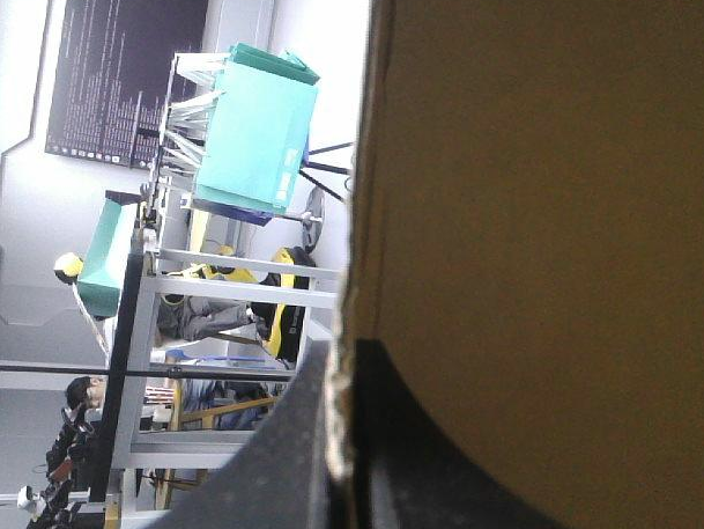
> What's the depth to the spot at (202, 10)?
~2.5 m
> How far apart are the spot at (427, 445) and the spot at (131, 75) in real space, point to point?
~2.7 m
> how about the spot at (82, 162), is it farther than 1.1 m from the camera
yep
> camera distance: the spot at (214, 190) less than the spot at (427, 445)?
nope
